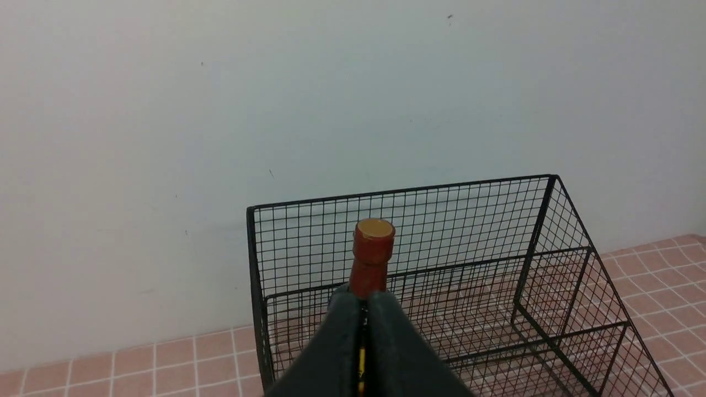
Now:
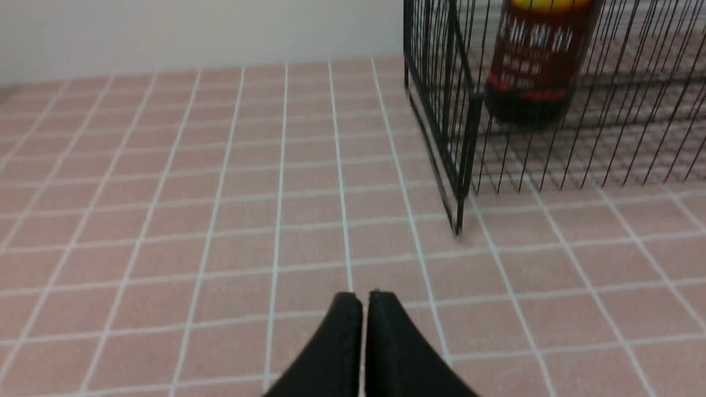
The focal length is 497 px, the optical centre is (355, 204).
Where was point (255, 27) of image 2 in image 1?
[124, 323]
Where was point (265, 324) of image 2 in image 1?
out of view
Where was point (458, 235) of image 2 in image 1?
out of view
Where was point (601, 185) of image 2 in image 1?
out of view
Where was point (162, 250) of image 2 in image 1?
out of view
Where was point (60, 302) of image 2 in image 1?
out of view
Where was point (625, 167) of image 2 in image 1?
out of view
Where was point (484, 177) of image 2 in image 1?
out of view
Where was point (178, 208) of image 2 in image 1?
out of view
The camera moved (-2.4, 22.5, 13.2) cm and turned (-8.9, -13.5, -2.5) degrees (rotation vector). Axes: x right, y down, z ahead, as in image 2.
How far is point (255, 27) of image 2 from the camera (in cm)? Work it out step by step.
In image 1: (124, 323)
Lens distortion: small
Without the rotation = (124, 323) rotated by (8.9, 13.5, 2.5) degrees = (255, 231)
Disparity in y = 231 − 27 = 204 px
Pixels from centre = 231 − 204 = 27 px
Depth = (focal length × move down − pixels from centre × move ahead) / disparity = (497 × 22.5 − 27 × 13.2) / 204 = (11182.5 − 356.4) / 204 = 10826.1 / 204 = 53.1 cm
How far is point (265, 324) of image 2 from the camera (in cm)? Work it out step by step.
In image 1: out of view, so can't triangulate
Estimated depth ≈ 28.7 cm
